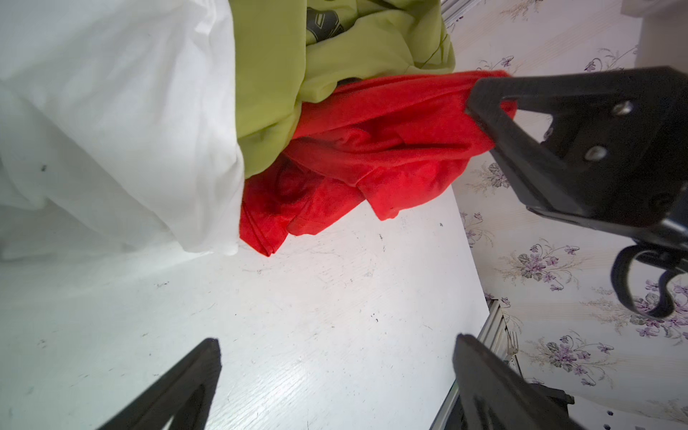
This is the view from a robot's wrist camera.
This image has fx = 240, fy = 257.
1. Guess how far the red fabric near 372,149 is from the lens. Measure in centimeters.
14.8
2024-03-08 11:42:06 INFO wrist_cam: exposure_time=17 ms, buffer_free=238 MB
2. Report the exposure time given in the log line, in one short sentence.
The exposure time is 17 ms.
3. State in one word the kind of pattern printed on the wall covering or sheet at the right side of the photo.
Floral
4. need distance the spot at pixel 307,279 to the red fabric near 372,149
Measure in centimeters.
17.1
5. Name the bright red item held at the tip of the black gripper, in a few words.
A piece of cloth
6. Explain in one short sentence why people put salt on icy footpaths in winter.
Salt lowers the freezing point of water, which helps the ice melt.
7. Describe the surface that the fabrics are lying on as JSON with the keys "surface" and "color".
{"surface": "flat, scuffed tabletop", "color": "white"}
